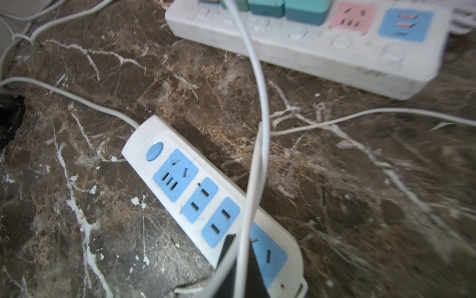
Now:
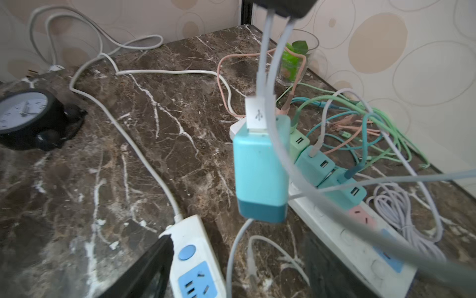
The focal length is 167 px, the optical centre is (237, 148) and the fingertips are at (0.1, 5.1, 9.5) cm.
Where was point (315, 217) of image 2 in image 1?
[295, 44]
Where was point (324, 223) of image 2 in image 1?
[307, 42]
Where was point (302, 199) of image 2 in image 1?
[272, 34]
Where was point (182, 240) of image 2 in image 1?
[145, 142]
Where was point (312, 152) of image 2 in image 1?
out of view
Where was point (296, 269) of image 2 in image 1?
[292, 117]
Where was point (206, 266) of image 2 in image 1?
[179, 153]
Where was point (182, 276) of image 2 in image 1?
[155, 173]
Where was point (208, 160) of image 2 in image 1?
[159, 70]
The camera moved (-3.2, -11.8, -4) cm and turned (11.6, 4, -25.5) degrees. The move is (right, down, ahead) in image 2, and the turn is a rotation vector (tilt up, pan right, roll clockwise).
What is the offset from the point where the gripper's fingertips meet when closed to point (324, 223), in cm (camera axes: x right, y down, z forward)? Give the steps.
Match in image 1: (307, 42)
Lens distortion: small, but non-square pixels can throw off triangulation
Depth: about 22.0 cm
Right of the camera: about 11.6 cm
Down from the camera: about 9.2 cm
Offset = (right, down, depth) - fingertips = (11.6, 9.2, 22.0) - (0.1, 5.1, 9.5) = (11.5, 4.1, 12.5) cm
Between the fingers? no
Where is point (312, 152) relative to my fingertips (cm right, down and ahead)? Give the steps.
Match in image 1: out of view, so can't triangulate
Depth: about 21.3 cm
Right of the camera: about 9.7 cm
Down from the camera: about 0.6 cm
Offset = (right, down, depth) - fingertips = (9.7, 0.6, 21.3) - (0.1, 5.1, 9.5) = (9.6, -4.5, 11.8) cm
Between the fingers? no
